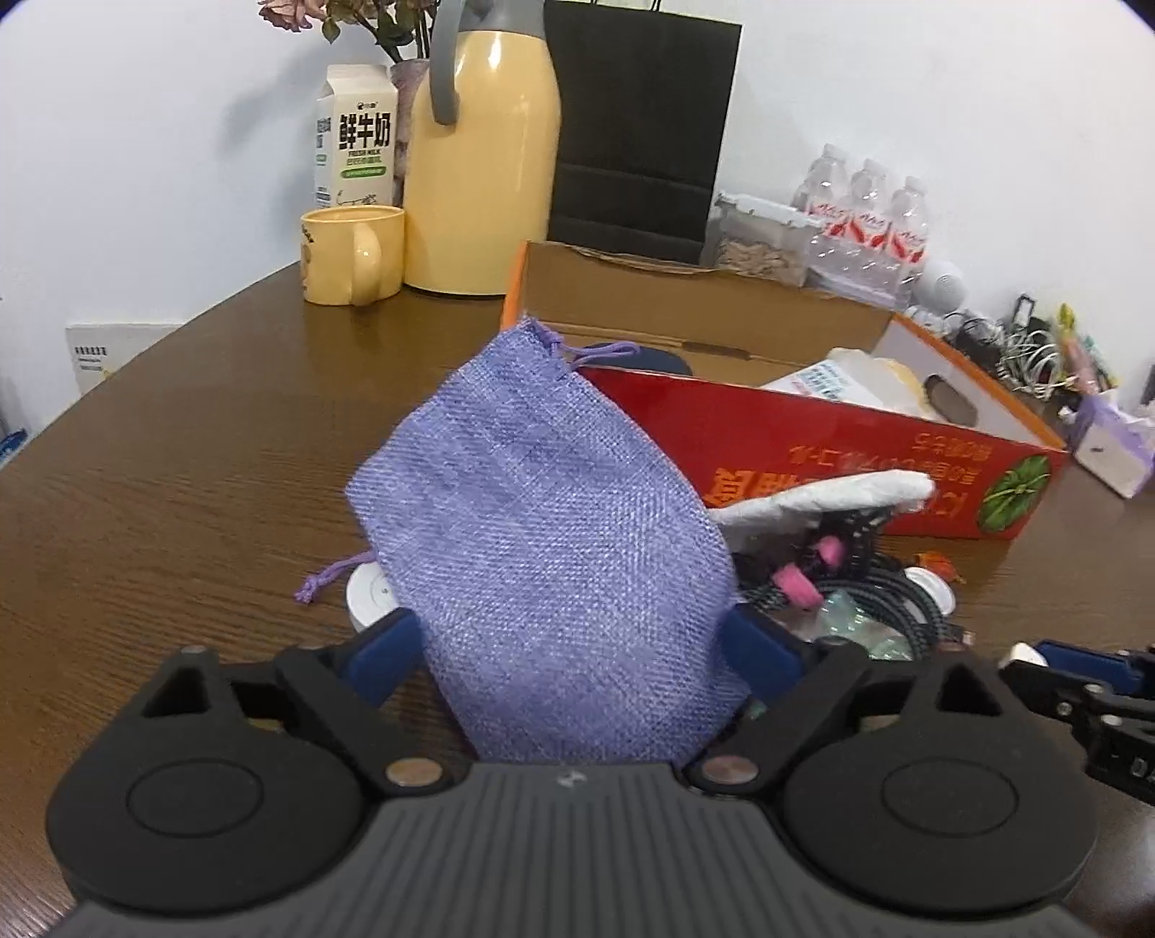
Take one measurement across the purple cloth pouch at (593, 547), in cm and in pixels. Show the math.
Actual size ≈ 8.9 cm
Edge pixels: (425, 645), (693, 490)
Size in the image = sqrt((693 - 425)^2 + (645 - 490)^2) = 310 px
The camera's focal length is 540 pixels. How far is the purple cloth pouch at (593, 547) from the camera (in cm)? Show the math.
Depth = focal length * actual size / size in the image = 540 * 8.9 / 310 = 15.5 cm
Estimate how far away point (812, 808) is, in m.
0.05
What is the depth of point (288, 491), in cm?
22.0
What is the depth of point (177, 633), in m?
0.15
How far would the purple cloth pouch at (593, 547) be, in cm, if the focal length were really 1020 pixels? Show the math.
Depth = focal length * actual size / size in the image = 1020 * 8.9 / 310 = 29.3 cm
